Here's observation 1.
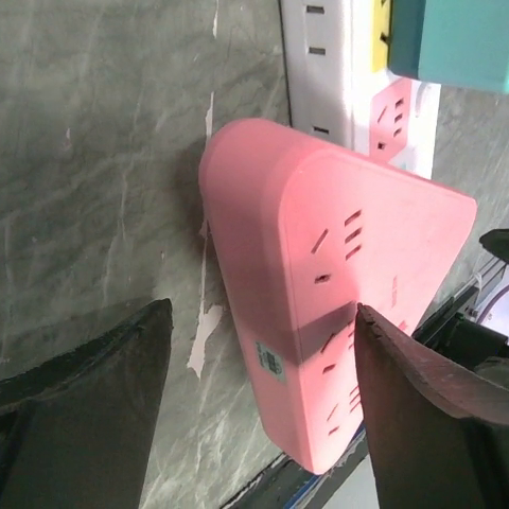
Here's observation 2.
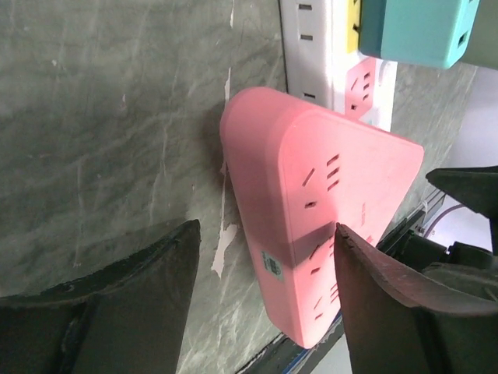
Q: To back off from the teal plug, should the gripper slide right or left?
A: Left
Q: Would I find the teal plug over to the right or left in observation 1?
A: Right
